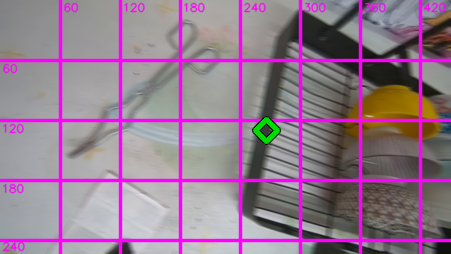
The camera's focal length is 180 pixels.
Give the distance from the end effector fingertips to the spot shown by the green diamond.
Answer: The gap is 18.5 centimeters.
